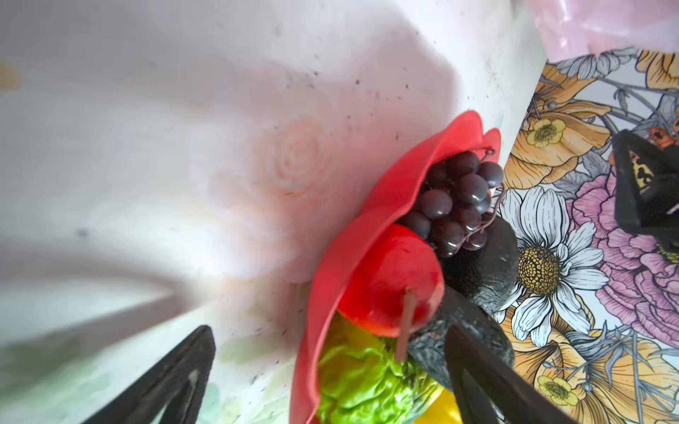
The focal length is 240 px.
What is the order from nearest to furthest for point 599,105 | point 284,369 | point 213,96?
point 213,96
point 284,369
point 599,105

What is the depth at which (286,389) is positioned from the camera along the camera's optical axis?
17.9 cm

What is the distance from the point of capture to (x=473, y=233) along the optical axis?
16.3cm

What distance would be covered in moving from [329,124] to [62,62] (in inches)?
3.54

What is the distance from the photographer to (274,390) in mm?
167

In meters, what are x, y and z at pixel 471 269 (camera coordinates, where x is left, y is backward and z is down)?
(-0.100, -0.169, 0.043)

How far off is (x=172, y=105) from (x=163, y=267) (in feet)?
0.177

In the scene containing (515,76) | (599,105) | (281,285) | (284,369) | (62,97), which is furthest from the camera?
(599,105)

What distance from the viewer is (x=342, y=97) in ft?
0.394

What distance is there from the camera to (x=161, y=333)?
96 millimetres

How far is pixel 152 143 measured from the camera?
73 millimetres

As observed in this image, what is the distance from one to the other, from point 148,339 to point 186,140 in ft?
0.243

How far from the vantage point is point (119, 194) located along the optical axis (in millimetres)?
72

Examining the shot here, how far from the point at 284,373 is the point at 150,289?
12.2cm

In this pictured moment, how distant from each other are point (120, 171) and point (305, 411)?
10.9cm

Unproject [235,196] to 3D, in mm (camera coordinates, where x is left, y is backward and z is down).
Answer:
(39, -98, -3)

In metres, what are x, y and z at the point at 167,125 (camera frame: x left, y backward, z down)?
(0.051, -0.074, -0.023)

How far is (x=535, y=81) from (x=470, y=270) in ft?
1.618

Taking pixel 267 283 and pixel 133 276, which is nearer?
pixel 133 276

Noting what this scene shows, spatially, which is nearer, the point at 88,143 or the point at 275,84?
the point at 88,143

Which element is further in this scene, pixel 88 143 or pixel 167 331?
pixel 167 331

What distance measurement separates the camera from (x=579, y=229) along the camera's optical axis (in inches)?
19.71

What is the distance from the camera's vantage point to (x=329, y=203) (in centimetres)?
14.1
